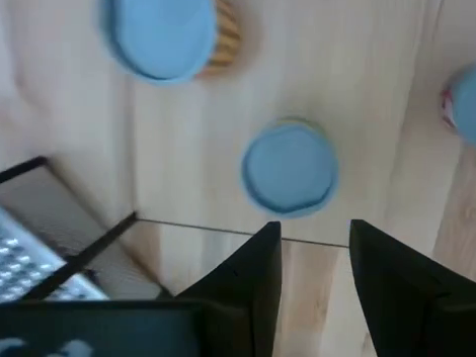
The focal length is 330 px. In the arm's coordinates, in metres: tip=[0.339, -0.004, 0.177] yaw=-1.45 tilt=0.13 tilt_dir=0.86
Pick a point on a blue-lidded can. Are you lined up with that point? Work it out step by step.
Blue-lidded can: at (290, 170)
Spot straight below the gripper: (315, 164)
Error right in the image ≈ -0.017 m
Error up in the image ≈ -0.004 m
Image right, in the arm's axes = (cos(yaw), sin(yaw)) = (cos(-1.45), sin(-1.45)) = (0.121, -0.993)
Image up, in the arm's axes = (-sin(yaw), cos(yaw)) = (0.993, 0.121)
Move = error right × image right + error up × image up = -0.017 × (0.121, -0.993) + (-0.004) × (0.993, 0.121) = (-0.006, 0.016) m
Goal = tip + move = (0.339, -0.004) + (-0.006, 0.016) = (0.333, 0.012) m
Length of the move = √((-0.006)² + 0.016²) = 0.017 m
Lined up (within 0.02 m)? 0.017 < 0.02, so yes
